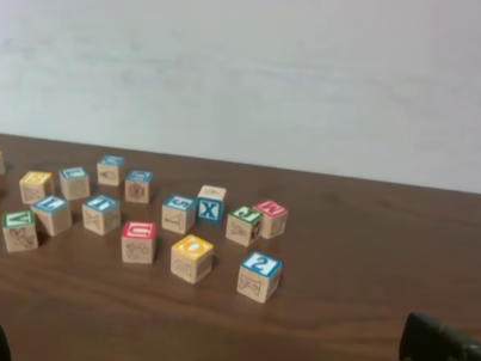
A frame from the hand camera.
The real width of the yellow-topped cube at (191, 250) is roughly 4 centimeters.
